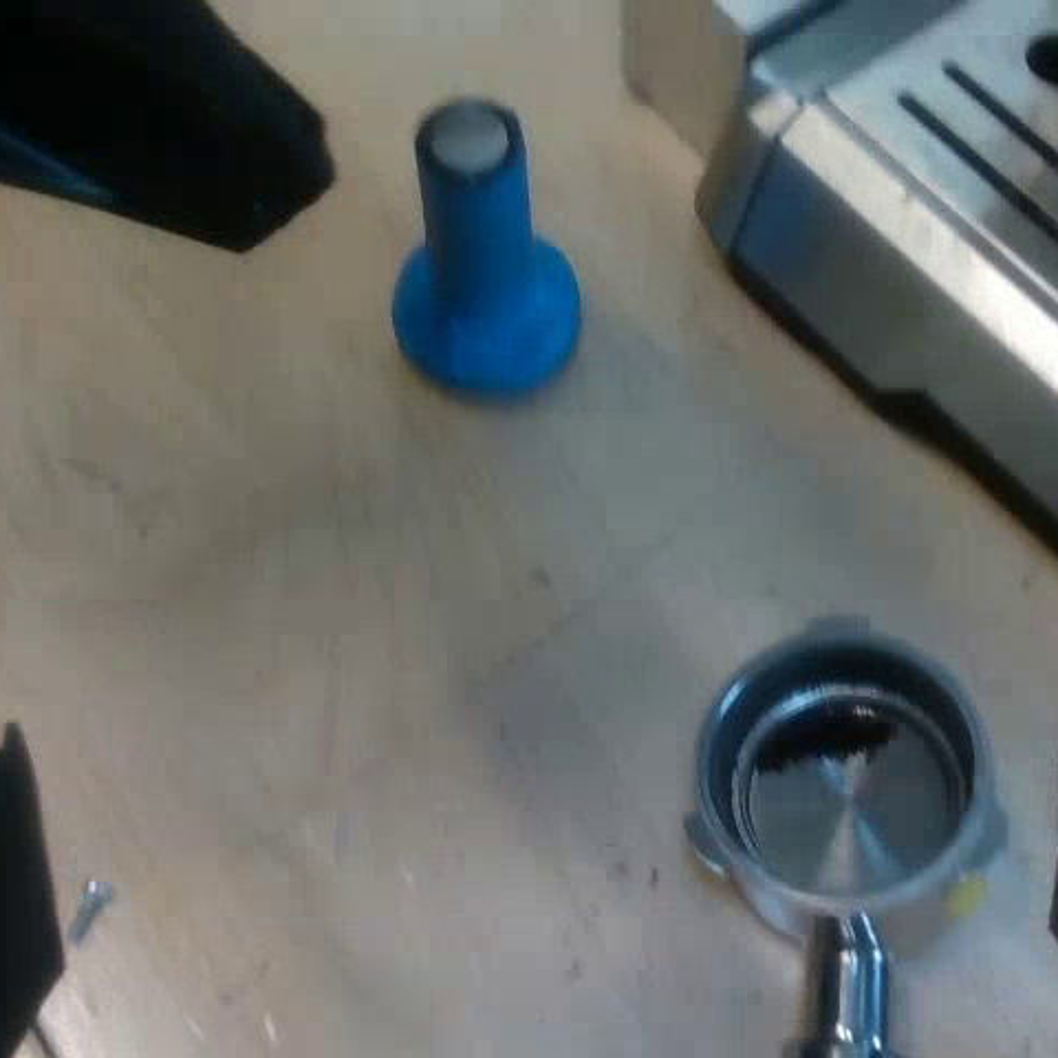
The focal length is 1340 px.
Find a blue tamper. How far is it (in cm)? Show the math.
Position in the image: (481, 254)
Edge pixels: (487, 100), (487, 397)
Span in the image = 397 - 100 = 297 px
True span ≈ 7.7 cm
Distance = focal length · true span / span in the image = 1340 · 7.7 / 297 = 34.7 cm
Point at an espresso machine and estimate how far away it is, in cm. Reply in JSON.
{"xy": [999, 243], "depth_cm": 30.7}
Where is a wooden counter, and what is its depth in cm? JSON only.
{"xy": [316, 640], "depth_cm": 32.6}
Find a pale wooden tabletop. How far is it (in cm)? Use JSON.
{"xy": [382, 662], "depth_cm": 32.4}
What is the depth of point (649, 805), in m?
0.31
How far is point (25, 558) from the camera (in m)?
0.34
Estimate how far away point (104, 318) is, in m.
0.37
